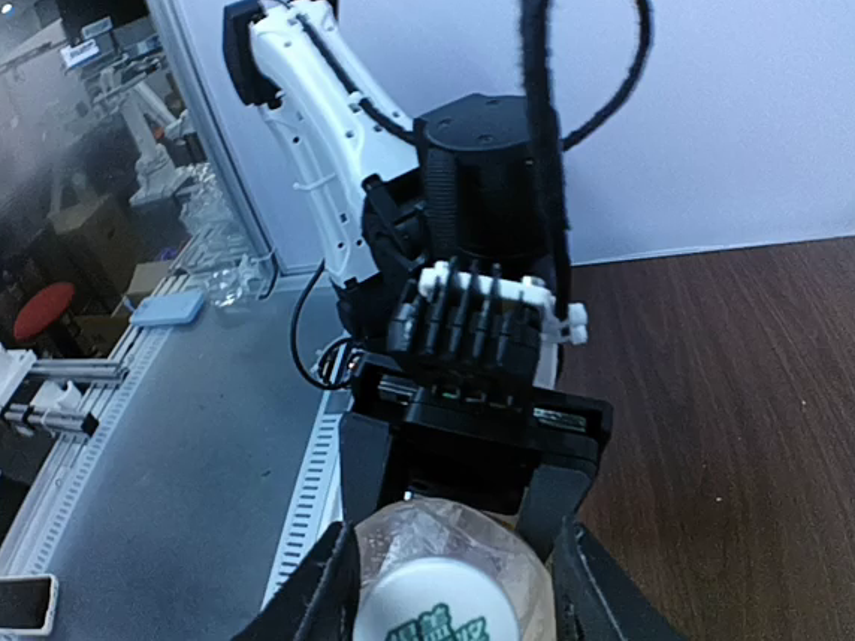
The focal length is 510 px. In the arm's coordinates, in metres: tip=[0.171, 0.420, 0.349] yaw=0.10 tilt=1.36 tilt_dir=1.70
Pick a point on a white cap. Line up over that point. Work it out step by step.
White cap: pixel (434, 596)
Where the gripper would land: (458, 551)
Error right in the image ~ -0.005 m
Error up in the image ~ -0.010 m
Image right, in the arm's axes = (cos(yaw), sin(yaw)) = (cos(0.10), sin(0.10)) = (0.995, 0.100)
Image up, in the arm's axes = (-sin(yaw), cos(yaw)) = (-0.100, 0.995)
Move = error right * image right + error up * image up = -0.005 * (0.995, 0.100) + (-0.010) * (-0.100, 0.995) = (-0.004, -0.010) m
New position = tip + move = (0.171, 0.420) + (-0.004, -0.010) = (0.167, 0.410) m
Length of the move = sqrt((-0.004)**2 + (-0.010)**2) = 0.011 m
Lined up before moving (within 0.02 m)? 0.011 < 0.02, so yes
